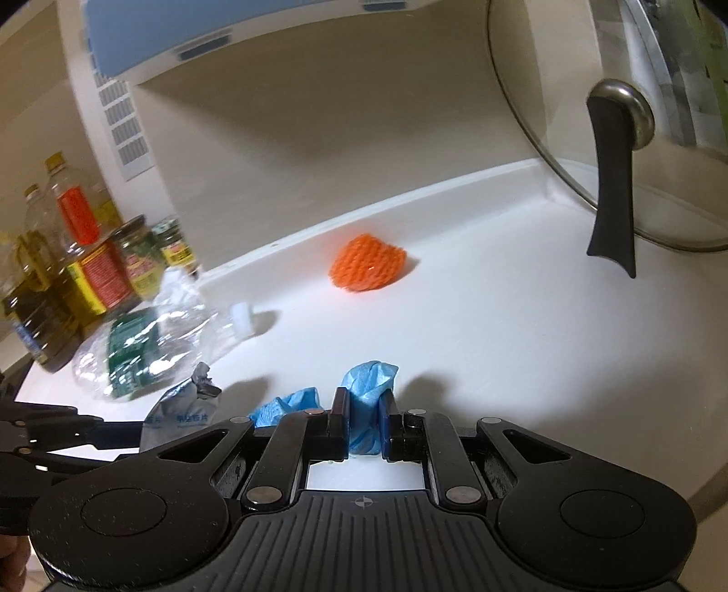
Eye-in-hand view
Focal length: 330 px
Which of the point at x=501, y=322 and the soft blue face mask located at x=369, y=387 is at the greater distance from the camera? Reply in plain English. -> the point at x=501, y=322
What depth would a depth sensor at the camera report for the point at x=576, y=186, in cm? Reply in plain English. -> The depth is 33.7 cm.
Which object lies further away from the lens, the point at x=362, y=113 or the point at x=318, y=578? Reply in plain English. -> The point at x=362, y=113, it's more distant.
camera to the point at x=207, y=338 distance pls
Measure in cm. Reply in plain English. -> Maybe 32.6 cm.
